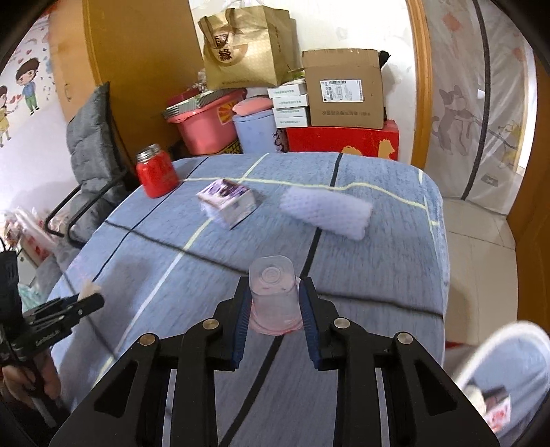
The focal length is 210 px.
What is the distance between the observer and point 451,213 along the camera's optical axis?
869 millimetres

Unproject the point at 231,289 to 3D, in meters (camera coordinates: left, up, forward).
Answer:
(0.042, -0.058, 0.205)

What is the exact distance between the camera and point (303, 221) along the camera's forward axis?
0.842 feet

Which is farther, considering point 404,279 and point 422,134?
point 422,134

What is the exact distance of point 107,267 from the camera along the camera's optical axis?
0.264 metres

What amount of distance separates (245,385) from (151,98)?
0.937 meters

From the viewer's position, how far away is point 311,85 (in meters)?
0.542

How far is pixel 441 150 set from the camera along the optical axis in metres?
0.795

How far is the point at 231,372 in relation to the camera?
143 mm

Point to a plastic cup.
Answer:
(273,295)

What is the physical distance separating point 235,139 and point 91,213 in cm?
63.5

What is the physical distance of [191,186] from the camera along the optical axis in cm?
39.0

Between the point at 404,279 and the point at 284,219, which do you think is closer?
the point at 404,279

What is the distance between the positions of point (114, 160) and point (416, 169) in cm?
73.6

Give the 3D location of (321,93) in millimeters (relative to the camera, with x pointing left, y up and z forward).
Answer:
(-152, 433, 550)

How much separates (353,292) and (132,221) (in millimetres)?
392

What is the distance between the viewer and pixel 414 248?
192 millimetres
